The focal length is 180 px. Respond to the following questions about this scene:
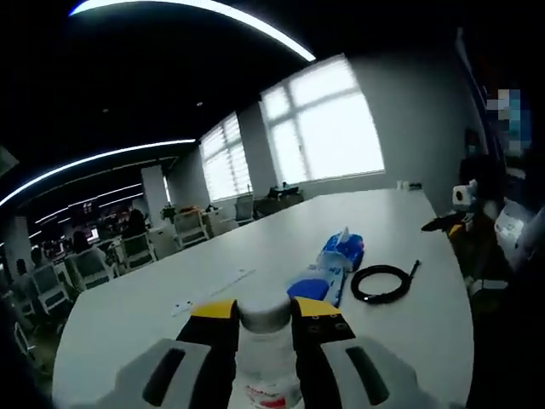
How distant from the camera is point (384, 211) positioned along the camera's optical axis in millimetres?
799

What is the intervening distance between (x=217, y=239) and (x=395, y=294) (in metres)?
0.951

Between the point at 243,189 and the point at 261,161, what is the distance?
81.4 centimetres

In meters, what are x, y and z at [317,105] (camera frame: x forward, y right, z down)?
(2.159, 0.685, -1.568)

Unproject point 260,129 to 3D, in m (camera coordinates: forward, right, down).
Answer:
(2.887, -0.154, -1.500)

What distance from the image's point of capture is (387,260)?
39.0 centimetres

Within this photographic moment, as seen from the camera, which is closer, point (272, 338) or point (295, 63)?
point (272, 338)

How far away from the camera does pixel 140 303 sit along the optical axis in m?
0.415

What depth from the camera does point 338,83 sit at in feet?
6.000

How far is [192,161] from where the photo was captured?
4.786 metres

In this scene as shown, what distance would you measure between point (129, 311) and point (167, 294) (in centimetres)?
15.2

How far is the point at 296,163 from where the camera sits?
266.5 cm

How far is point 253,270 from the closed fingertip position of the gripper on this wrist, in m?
0.439

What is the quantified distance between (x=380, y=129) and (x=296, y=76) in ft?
5.068

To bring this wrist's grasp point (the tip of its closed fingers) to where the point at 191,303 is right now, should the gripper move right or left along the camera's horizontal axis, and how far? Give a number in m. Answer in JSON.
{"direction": "left", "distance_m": 0.203}

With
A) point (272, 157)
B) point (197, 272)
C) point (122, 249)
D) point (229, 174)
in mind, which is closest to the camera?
point (197, 272)

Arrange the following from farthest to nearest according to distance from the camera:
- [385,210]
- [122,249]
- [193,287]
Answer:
[122,249]
[385,210]
[193,287]

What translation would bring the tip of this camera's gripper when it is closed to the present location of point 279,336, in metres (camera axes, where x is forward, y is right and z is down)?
(0.135, 0.021, 0.155)

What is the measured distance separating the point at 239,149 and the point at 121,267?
302.7 centimetres

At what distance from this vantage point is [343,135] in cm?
205.9

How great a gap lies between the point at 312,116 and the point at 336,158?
722 mm

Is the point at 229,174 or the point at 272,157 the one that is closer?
the point at 272,157

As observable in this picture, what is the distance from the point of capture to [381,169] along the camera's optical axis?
6.077ft

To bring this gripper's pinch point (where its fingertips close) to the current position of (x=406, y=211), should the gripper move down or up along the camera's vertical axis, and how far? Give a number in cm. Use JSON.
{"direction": "up", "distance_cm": 7.0}

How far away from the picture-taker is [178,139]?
12.366 feet

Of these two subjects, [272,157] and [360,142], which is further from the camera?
[272,157]

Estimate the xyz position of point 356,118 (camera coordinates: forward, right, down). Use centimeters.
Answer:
(186.4, 111.2, -123.0)
